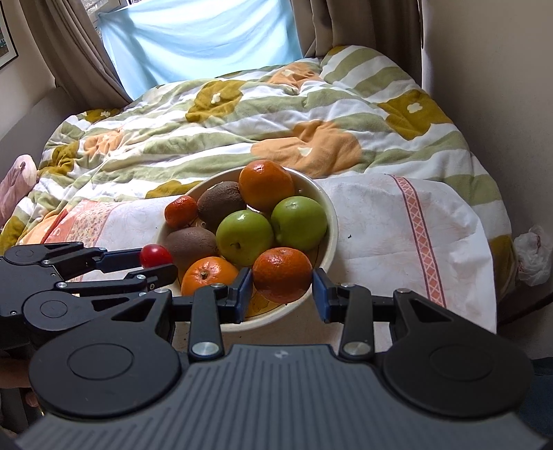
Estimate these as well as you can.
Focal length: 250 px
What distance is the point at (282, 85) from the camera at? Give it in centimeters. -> 83.7 cm
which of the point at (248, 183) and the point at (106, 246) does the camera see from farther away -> The point at (106, 246)
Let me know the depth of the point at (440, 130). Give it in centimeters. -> 54.6 cm
